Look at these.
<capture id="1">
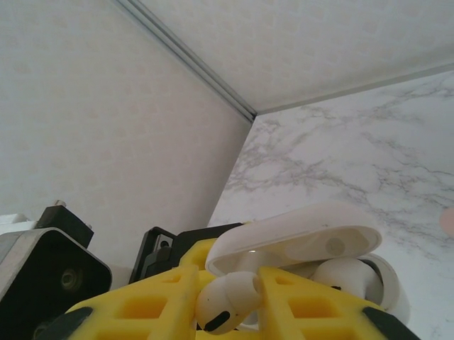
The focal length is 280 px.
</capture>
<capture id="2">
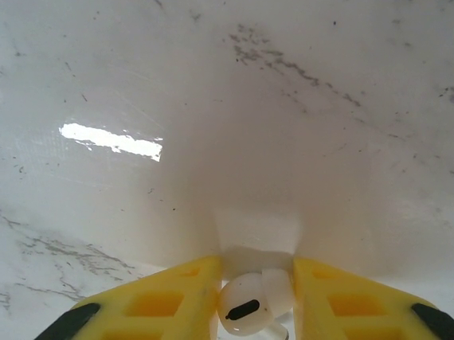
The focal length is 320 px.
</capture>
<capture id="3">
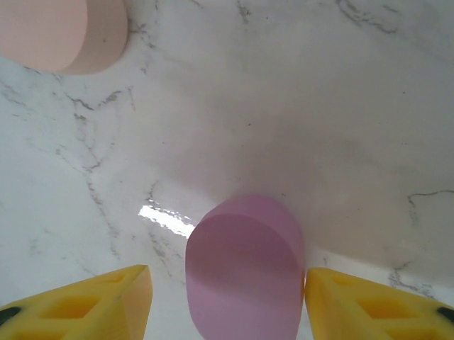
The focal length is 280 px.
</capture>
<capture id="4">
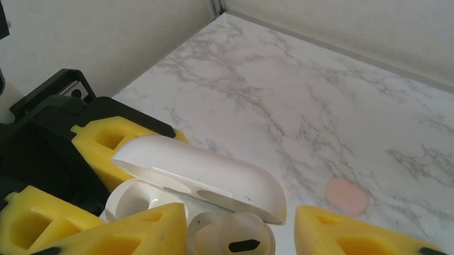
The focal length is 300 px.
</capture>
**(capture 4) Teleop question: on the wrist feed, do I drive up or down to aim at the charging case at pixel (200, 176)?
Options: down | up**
up

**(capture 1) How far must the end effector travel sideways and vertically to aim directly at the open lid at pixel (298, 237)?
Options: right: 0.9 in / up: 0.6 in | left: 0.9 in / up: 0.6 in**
right: 0.9 in / up: 0.6 in

